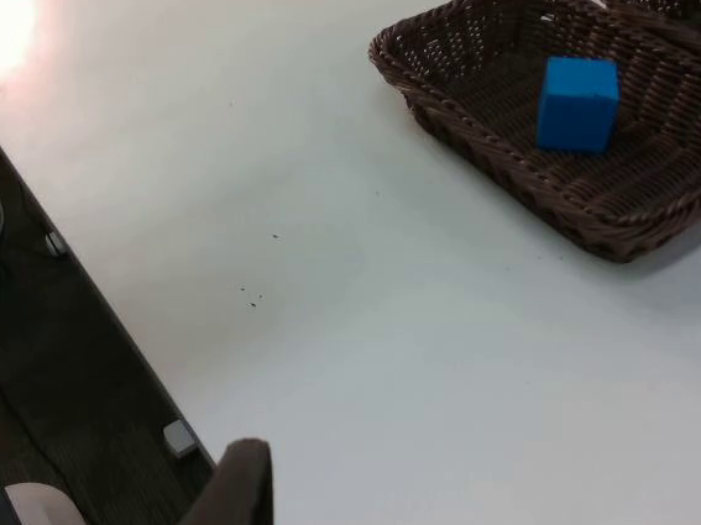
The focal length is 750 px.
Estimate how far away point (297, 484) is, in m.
0.43
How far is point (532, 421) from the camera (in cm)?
44.6
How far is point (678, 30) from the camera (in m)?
0.58
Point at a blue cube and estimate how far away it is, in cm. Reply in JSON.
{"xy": [577, 104], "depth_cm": 55.4}
